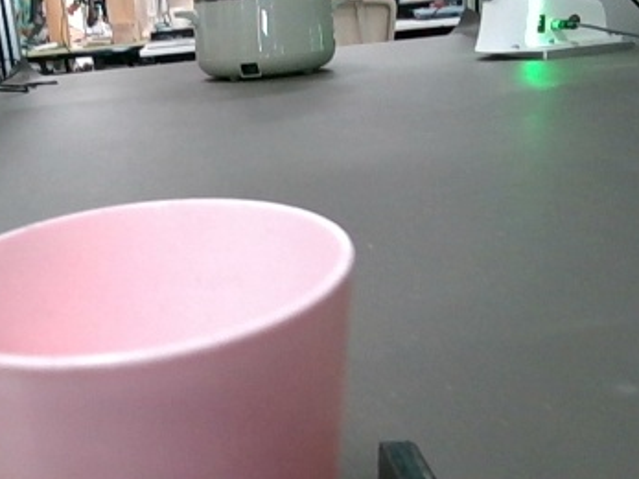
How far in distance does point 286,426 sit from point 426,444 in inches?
4.39

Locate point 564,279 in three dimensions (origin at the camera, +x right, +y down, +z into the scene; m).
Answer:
(0.100, 0.016, 0.312)

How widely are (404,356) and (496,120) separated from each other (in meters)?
0.461

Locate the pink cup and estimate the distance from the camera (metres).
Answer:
(137, 409), 0.089 metres

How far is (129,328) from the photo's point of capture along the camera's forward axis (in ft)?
0.496

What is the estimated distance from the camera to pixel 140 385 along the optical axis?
0.088 metres

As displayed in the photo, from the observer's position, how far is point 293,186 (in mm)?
486

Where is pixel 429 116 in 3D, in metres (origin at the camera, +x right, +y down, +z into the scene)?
(0.105, -0.119, 0.709)

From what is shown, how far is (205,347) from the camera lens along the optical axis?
9.0 cm

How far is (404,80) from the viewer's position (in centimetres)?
99.9

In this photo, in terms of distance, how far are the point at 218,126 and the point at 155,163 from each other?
17.2 centimetres

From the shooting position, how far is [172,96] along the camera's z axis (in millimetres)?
1044

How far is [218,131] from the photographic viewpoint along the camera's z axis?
2.373 feet

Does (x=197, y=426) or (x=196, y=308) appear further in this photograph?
(x=196, y=308)

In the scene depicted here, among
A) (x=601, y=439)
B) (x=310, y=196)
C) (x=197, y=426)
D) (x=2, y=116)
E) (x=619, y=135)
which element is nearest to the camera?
(x=197, y=426)

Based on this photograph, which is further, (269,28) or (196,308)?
(269,28)

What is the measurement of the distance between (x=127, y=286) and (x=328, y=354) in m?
0.059

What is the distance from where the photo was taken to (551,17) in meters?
1.129
